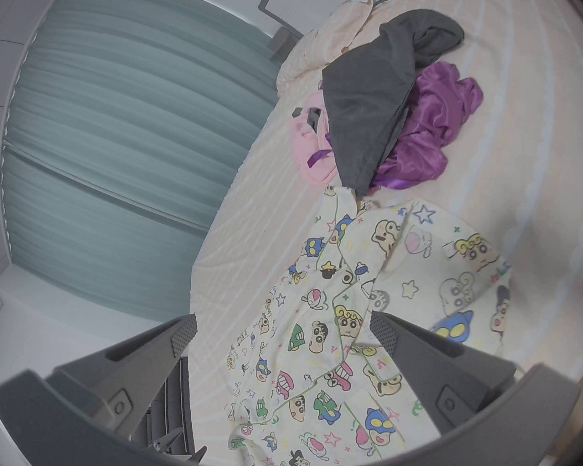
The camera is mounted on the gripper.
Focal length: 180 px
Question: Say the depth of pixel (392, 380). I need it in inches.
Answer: About 6.3 in from the camera.

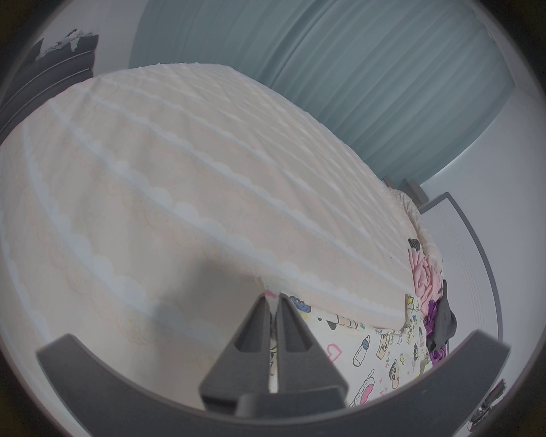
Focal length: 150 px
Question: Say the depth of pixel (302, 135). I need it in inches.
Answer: About 16.0 in from the camera.

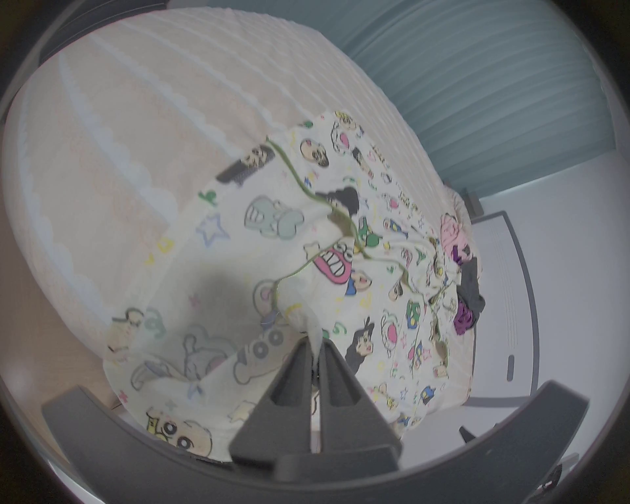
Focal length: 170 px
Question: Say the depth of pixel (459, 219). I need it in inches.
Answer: About 37.2 in from the camera.

